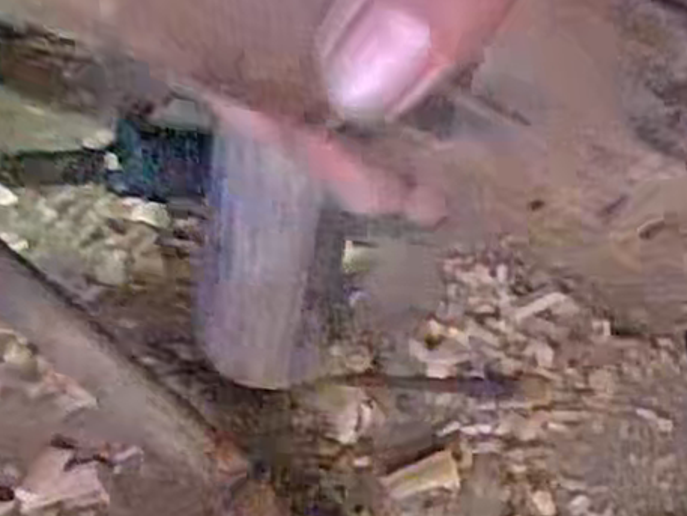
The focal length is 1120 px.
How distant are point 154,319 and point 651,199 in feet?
1.511

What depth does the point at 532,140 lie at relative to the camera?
220 millimetres

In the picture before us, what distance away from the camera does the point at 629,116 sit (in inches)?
8.76

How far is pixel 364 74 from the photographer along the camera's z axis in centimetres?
18.9

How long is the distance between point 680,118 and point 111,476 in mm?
423

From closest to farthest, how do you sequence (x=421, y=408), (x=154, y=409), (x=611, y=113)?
(x=611, y=113) < (x=154, y=409) < (x=421, y=408)

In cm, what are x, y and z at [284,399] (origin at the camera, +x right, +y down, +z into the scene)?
(-3.1, 7.6, 60.2)

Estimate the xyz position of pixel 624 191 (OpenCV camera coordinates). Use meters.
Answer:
(0.058, -0.014, 0.228)

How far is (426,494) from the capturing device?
0.570 metres

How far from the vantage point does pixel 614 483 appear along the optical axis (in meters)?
0.568

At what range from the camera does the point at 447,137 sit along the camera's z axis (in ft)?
0.717

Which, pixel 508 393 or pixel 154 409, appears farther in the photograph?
pixel 508 393

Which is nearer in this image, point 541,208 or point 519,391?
point 541,208

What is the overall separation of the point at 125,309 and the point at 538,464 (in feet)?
0.835

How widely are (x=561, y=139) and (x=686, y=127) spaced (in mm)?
28

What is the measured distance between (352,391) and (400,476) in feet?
0.184

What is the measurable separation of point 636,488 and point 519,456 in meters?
0.063

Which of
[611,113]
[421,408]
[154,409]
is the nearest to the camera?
[611,113]

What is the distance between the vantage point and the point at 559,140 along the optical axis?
0.221 metres

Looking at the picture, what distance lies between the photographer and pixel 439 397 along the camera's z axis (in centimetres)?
60.8

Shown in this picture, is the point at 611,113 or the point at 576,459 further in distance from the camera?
the point at 576,459

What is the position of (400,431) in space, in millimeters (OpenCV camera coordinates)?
(31, 93, 596)

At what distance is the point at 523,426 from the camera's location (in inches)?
23.42
